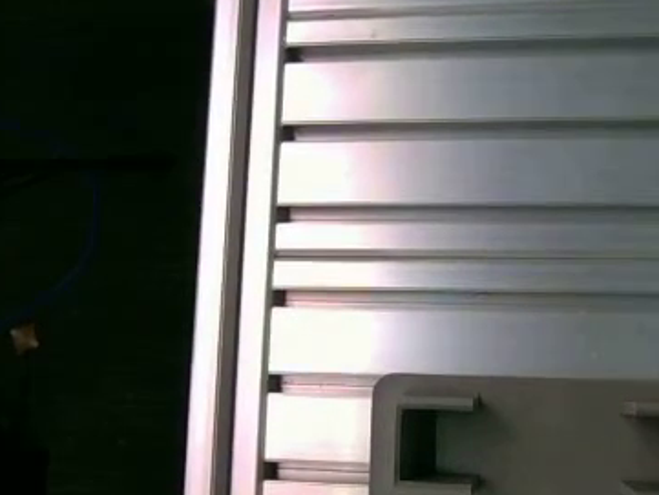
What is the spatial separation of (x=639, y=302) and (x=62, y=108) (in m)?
1.24

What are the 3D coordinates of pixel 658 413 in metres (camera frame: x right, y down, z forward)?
(0.122, 0.061, 0.251)

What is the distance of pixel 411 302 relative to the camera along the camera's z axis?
1.077 feet

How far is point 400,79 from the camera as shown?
34.6 centimetres

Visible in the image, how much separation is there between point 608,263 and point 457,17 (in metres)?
0.14

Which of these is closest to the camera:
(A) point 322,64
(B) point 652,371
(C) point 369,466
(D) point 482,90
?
(B) point 652,371

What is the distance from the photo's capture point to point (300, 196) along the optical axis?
34.9 centimetres

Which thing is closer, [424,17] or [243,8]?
[424,17]

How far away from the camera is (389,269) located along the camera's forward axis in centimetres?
33.2

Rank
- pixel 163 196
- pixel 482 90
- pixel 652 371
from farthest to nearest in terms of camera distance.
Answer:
pixel 163 196
pixel 482 90
pixel 652 371

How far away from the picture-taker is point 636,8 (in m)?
0.32

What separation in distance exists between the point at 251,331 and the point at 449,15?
17.5 cm

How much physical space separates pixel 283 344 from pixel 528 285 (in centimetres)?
11.5

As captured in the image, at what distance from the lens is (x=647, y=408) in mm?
252

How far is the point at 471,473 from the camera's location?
0.30 m

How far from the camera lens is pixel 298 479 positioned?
0.33 metres

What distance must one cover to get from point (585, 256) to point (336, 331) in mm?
117

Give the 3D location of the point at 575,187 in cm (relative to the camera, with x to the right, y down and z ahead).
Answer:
(11.0, -2.7, 31.5)

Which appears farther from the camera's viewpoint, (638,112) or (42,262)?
(42,262)

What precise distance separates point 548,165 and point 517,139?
0.02 m

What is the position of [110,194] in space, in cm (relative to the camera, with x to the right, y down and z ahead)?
(-36.5, -8.7, 129.1)

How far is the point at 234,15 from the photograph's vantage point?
1.220ft

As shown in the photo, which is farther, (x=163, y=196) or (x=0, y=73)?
(x=0, y=73)
